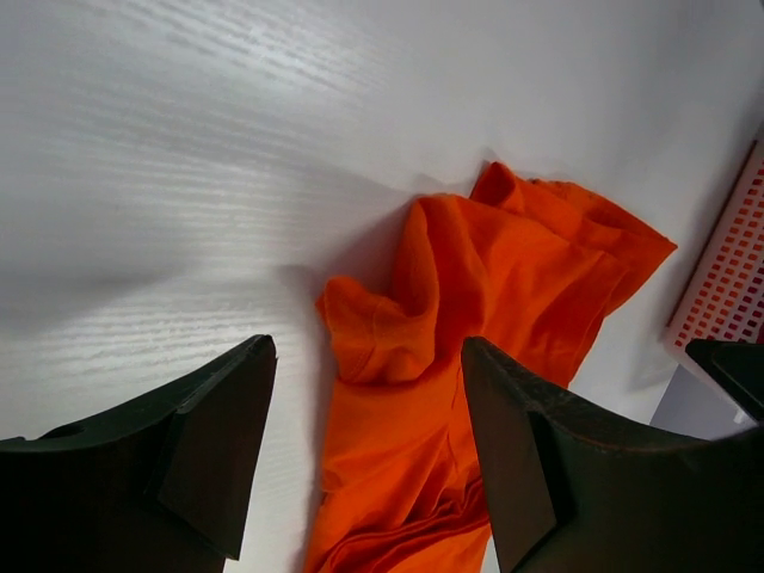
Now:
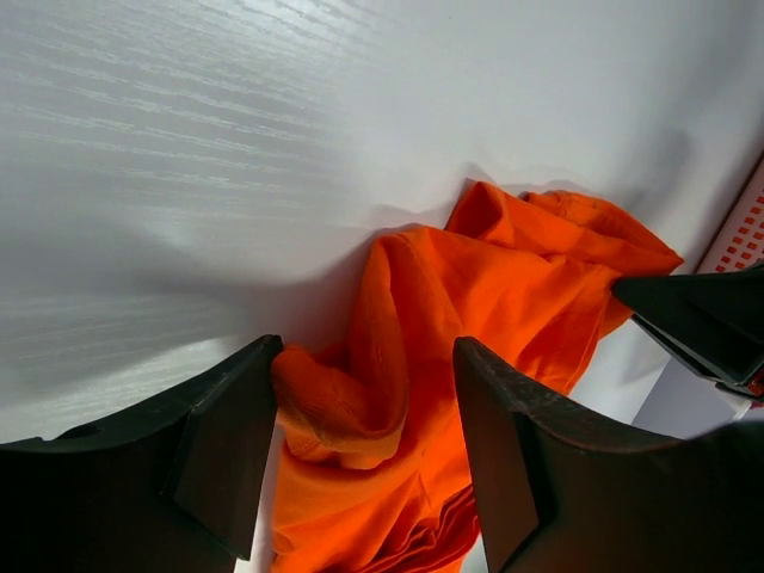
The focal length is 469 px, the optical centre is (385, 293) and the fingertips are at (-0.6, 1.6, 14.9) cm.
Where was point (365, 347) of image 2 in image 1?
[407, 286]
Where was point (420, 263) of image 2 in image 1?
[452, 220]
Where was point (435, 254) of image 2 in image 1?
[463, 219]
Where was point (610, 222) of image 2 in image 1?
[606, 215]
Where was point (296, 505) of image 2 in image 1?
[347, 432]
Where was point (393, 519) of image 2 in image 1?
[424, 478]
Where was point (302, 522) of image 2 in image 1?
[350, 456]
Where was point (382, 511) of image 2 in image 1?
[415, 466]
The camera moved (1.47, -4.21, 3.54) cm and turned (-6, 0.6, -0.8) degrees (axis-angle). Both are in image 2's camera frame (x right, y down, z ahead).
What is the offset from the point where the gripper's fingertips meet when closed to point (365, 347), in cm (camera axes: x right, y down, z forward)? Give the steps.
In image 1: (407, 286)
Lens distortion: small
With the camera's turn undone = (407, 286) rotated by (6, -0.6, 0.8) degrees = (403, 237)
Disparity in y = 237 − 347 = -110 px
Pixels from centre = 237 − 293 = -56 px
Depth = (focal length × move down − pixels from centre × move ahead) ÷ disparity = (469 × (-4.21) − (-56) × 3.54) ÷ (-110) = (-1974.49 − (-198.24)) ÷ (-110) = -1776.25 ÷ (-110) = 16.1 cm
Right of the camera = (x − centre x) × depth ÷ focal length = (365 − 385) × 16.1 ÷ 469 = -0.7 cm
Down from the camera = (y − centre y) × depth ÷ focal length = (347 − 293) × 16.1 ÷ 469 = 1.9 cm
Offset = (right, down, depth) − fingertips = (-0.7, 1.9, 16.1) − (-0.6, 1.6, 14.9) = (-0.1, 0.3, 1.2) cm
Would closing now pinch that exact spot? maybe
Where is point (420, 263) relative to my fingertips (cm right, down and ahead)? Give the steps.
In image 1: (452, 220)
Lens distortion: small
With the camera's turn undone = (452, 220) rotated by (6, -0.6, 0.8) degrees = (450, 170)
Disparity in y = 170 − 263 = -93 px
Pixels from centre = 170 − 293 = -123 px
Depth = (focal length × move down − pixels from centre × move ahead) ÷ disparity = (469 × (-4.21) − (-123) × 3.54) ÷ (-93) = (-1974.49 − (-435.42)) ÷ (-93) = -1539.07 ÷ (-93) = 16.5 cm
Right of the camera = (x − centre x) × depth ÷ focal length = (420 − 385) × 16.5 ÷ 469 = 1.2 cm
Down from the camera = (y − centre y) × depth ÷ focal length = (263 − 293) × 16.5 ÷ 469 = -1.1 cm
Offset = (right, down, depth) − fingertips = (1.2, -1.1, 16.5) − (-0.6, 1.6, 14.9) = (1.8, -2.7, 1.6) cm
Would closing now pinch that exact spot? no
